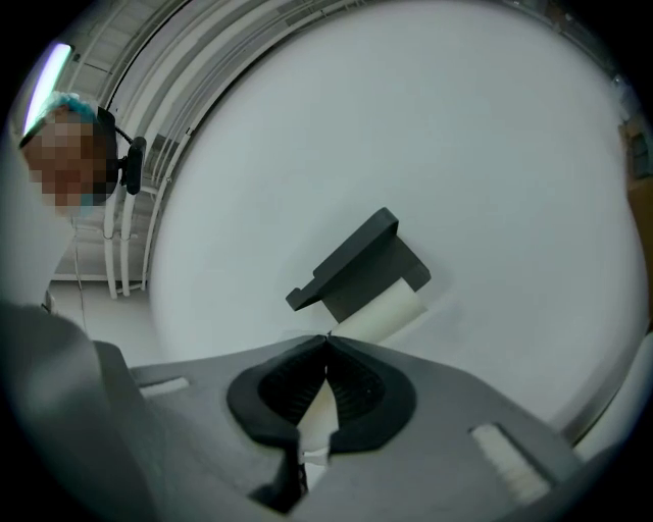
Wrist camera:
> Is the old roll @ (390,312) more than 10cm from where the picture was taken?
Yep.
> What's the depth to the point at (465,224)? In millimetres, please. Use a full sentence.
From the lens, the point at (465,224) is about 199mm away.
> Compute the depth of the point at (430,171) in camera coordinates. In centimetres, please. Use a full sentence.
From the lens, the point at (430,171) is about 22.3cm away.
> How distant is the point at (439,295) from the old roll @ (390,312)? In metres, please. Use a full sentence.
The 3D distance between the old roll @ (390,312) and the point at (439,295) comes to 0.121m.
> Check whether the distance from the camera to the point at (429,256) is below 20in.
Yep.
